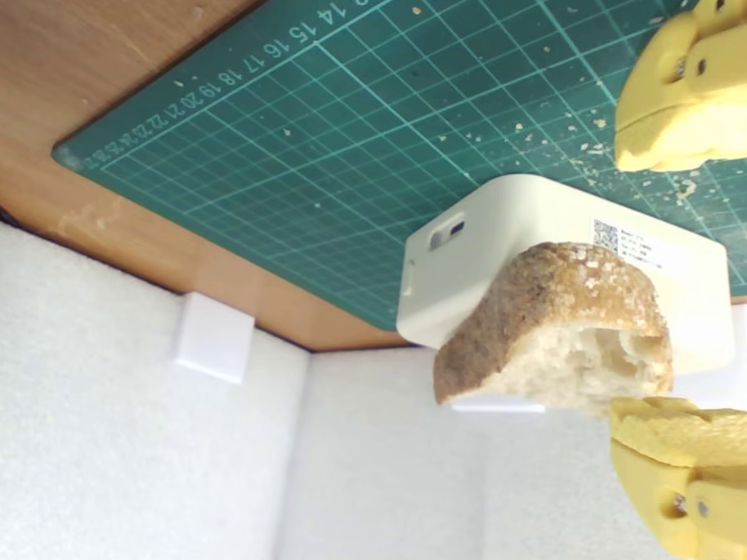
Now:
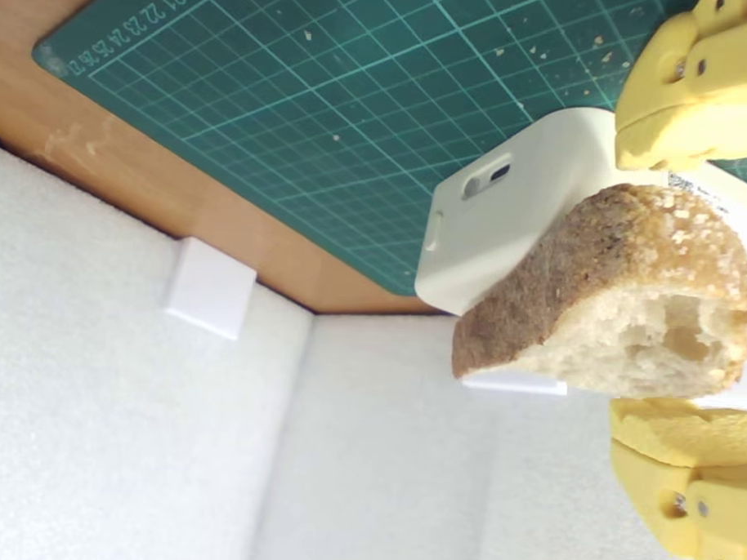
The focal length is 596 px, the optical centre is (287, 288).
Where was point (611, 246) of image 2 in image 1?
[539, 293]
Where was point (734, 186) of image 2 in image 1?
[655, 225]
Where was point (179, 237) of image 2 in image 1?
[182, 293]
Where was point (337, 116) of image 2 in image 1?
[316, 189]
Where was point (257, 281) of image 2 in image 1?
[256, 326]
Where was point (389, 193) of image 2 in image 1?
[367, 246]
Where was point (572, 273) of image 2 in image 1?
[513, 315]
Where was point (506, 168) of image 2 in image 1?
[461, 224]
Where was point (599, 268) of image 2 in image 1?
[532, 310]
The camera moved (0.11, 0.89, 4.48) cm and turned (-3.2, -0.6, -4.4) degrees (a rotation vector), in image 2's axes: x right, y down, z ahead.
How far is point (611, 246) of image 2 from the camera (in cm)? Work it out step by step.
Match in image 1: (539, 293)
Lens distortion: small
Without the rotation = (539, 293) rotated by (3.2, 0.6, 4.4) degrees = (547, 279)
Parallax in x = 547 - 611 = -64 px
Pixels from centre = 547 - 287 = 260 px
Depth = (focal length * move right - pixels from centre * move ahead) / parallax = (596 * 0.11 - 260 * 4.48) / (-64) = (65.56 - 1164.8) / (-64) = -1099.24 / (-64) = 17.2 cm
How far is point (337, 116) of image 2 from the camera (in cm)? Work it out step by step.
Match in image 1: (316, 189)
Lens distortion: small
Without the rotation = (316, 189) rotated by (3.2, 0.6, 4.4) degrees = (331, 157)
Parallax in y = 157 - 116 = 41 px
Pixels from centre = 157 - 288 = -131 px
Depth = (focal length * move down - pixels from centre * move ahead) / parallax = (596 * 0.89 - (-131) * 4.48) / 41 = (530.44 - (-586.88)) / 41 = 1117.32 / 41 = 27.3 cm
